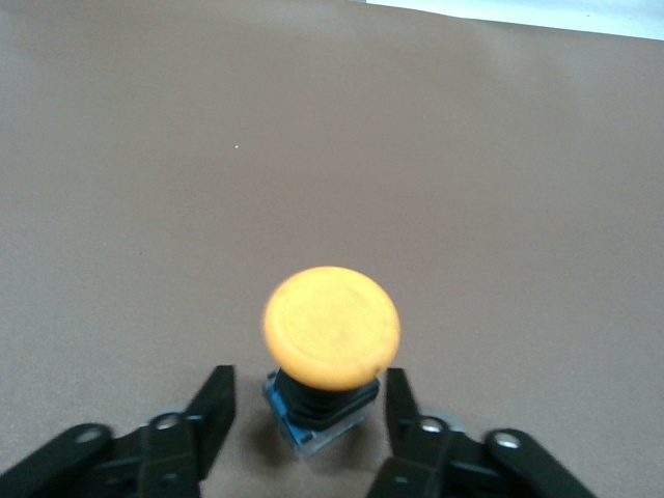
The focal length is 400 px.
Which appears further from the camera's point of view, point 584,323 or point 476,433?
point 584,323

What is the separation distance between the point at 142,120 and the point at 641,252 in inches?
13.72

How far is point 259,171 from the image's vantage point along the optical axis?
0.268 meters

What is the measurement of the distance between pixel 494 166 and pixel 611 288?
0.112 meters

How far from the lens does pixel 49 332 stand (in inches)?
7.35

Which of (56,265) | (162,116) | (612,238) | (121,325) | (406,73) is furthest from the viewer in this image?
(406,73)

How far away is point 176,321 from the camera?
0.637 feet

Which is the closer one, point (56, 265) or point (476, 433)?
point (476, 433)

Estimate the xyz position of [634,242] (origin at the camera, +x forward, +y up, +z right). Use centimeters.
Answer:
(24.5, 0.7, 18.4)

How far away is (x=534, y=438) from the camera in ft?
0.550

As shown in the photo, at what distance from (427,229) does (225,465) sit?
0.163 m

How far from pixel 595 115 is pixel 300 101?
0.249 m

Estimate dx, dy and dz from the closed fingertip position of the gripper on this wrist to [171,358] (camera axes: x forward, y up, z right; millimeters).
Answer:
(18, 15, -64)

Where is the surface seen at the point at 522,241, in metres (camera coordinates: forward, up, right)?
(0.240, 0.007, 0.112)

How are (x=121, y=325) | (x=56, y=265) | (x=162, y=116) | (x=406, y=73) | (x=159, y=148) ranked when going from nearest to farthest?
(x=121, y=325)
(x=56, y=265)
(x=159, y=148)
(x=162, y=116)
(x=406, y=73)

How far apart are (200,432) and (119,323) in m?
0.098

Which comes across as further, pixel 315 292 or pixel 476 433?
pixel 476 433

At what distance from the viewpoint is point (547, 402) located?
0.583 feet

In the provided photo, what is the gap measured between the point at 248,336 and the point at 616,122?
1.128 ft

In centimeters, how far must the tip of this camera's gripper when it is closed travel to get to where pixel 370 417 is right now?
2.7

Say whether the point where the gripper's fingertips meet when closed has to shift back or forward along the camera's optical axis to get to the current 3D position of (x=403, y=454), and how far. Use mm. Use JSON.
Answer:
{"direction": "back", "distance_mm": 66}

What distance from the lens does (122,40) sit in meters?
0.382

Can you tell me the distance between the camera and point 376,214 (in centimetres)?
24.8

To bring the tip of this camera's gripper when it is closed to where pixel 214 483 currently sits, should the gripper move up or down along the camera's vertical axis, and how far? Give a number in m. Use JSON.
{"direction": "down", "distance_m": 0.025}

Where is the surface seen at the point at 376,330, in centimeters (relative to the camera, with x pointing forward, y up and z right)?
(10.5, -2.0, 1.1)

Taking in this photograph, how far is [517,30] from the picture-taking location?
44.4cm

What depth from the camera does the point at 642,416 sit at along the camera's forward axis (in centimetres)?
17.6
